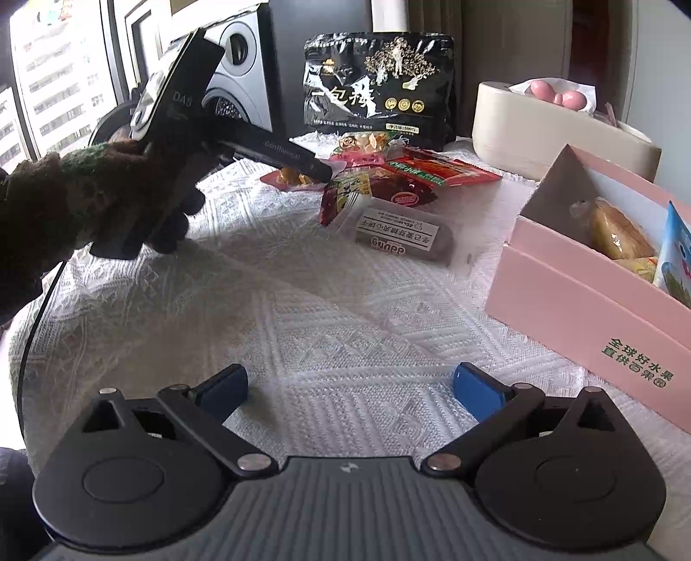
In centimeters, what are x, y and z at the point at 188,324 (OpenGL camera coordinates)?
(-9.6, -2.0, -17.7)

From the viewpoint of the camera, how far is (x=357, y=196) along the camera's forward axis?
0.856 feet

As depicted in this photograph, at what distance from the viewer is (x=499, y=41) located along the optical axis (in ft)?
1.95

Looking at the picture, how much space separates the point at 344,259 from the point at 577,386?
169mm

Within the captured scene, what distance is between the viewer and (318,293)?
0.654 feet

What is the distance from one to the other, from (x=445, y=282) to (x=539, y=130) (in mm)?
231

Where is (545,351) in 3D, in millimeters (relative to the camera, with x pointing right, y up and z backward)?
(111, -34, -156)

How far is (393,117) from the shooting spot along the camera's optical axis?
0.38m

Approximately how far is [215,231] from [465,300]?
0.687 feet

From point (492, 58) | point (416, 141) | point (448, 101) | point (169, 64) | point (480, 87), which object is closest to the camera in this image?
point (169, 64)

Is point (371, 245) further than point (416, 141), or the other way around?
point (416, 141)

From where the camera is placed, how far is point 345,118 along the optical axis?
421 mm

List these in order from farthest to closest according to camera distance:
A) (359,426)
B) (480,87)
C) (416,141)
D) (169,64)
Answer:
(416,141) → (480,87) → (169,64) → (359,426)

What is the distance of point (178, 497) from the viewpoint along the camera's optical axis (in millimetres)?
42

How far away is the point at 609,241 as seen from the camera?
0.621 ft

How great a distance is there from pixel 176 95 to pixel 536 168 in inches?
14.08

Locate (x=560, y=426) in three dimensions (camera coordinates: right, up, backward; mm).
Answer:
(53, -34, -63)

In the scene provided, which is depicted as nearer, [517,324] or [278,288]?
[517,324]

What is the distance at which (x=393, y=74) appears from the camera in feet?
1.18

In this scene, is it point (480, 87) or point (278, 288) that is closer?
point (278, 288)

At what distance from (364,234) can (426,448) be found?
0.16m

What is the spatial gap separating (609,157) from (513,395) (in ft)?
1.05

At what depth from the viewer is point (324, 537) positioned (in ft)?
0.13
